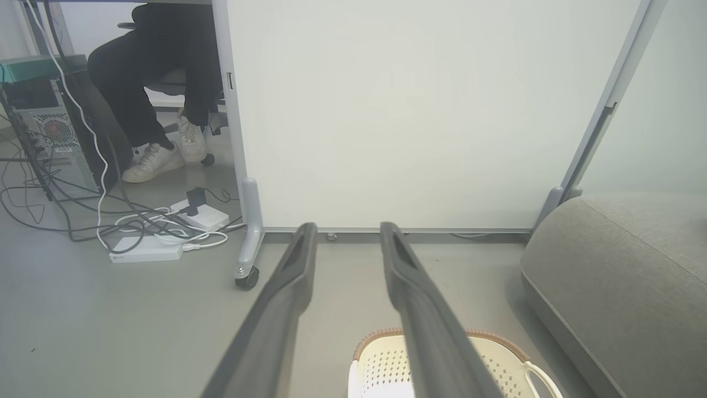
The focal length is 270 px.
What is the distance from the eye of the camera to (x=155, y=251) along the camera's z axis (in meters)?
0.774

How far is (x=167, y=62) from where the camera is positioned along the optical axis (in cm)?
108.5

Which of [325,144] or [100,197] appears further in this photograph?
[100,197]

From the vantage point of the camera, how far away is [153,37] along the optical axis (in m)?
1.031

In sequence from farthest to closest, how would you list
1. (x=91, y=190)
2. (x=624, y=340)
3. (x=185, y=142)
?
1. (x=185, y=142)
2. (x=91, y=190)
3. (x=624, y=340)

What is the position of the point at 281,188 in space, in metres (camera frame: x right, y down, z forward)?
(-0.193, -0.010, 0.754)

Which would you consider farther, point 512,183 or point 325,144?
point 512,183

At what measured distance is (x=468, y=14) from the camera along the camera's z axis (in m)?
0.582

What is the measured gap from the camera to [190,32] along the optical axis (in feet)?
3.415

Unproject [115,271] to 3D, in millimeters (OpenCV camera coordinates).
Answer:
(-646, 217, 720)

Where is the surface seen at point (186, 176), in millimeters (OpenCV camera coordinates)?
(-769, -74, 1254)

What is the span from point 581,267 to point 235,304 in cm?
74.8

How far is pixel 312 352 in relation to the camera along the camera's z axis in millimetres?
561

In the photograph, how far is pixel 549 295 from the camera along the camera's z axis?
568 millimetres

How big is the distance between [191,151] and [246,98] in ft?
2.865

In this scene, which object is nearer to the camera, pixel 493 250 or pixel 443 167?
pixel 443 167

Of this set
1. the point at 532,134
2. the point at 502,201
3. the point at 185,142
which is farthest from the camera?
the point at 185,142

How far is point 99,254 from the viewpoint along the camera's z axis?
77.3cm

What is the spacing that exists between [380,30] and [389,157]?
305 millimetres

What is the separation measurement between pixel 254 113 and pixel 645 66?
102.8cm

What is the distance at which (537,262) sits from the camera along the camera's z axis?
0.611 m

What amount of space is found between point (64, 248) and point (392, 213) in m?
1.006

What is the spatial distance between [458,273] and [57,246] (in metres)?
1.210
